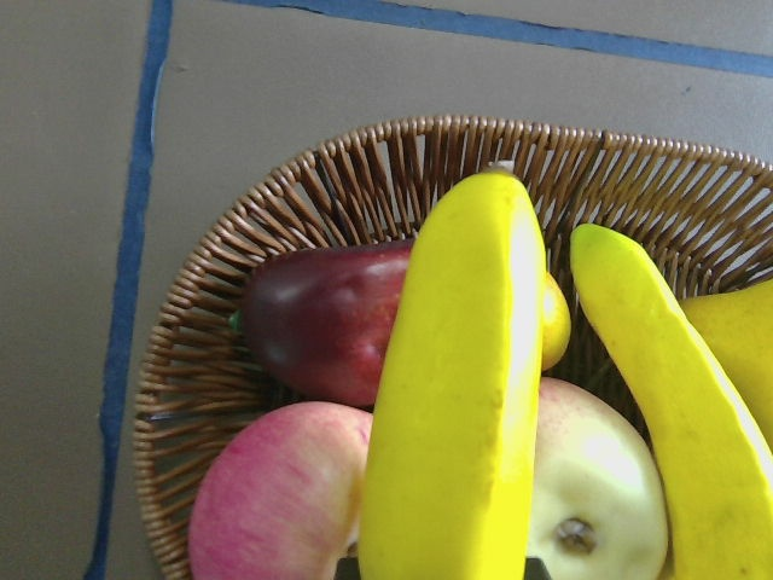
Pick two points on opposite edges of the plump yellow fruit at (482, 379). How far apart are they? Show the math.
Actual size ~ 3.3 cm
Endpoints: (383, 371), (537, 384)
Size in pixels = sqrt((537 - 383)**2 + (384 - 371)**2) = 155 px
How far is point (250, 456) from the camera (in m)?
0.168
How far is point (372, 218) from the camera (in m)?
0.229
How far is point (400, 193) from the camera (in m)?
0.226
